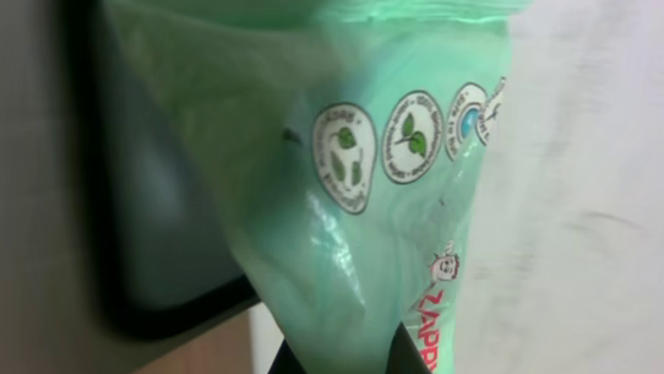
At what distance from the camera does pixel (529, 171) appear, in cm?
Close to 15.1 centimetres.

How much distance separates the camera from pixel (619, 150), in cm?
13.6 centimetres, roughly.

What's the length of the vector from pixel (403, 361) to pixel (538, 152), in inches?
approx 4.5 inches

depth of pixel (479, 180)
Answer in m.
0.161 metres or so.

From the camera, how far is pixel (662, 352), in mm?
Maybe 163 millimetres.

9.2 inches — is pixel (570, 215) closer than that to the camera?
yes

